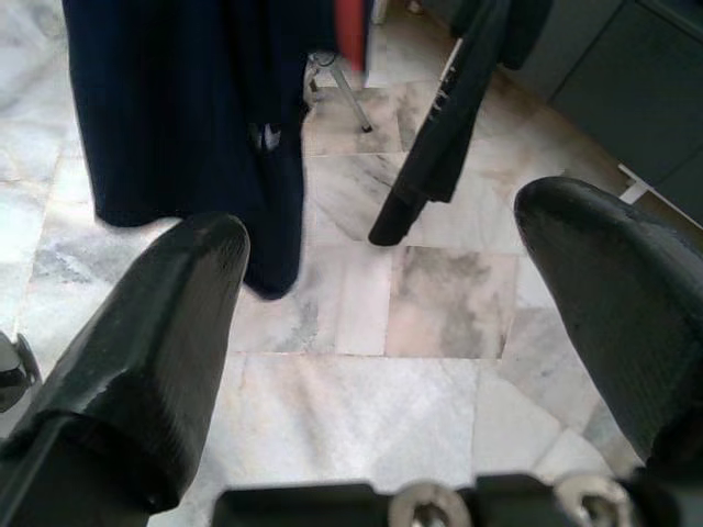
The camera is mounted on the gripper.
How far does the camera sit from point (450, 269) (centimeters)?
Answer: 115.3 cm
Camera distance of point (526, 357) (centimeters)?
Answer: 105.7 cm
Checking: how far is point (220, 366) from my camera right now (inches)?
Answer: 3.3 in
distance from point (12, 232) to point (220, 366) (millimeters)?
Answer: 1141 mm
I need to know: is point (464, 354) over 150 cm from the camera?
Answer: No
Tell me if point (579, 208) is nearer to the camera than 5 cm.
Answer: No
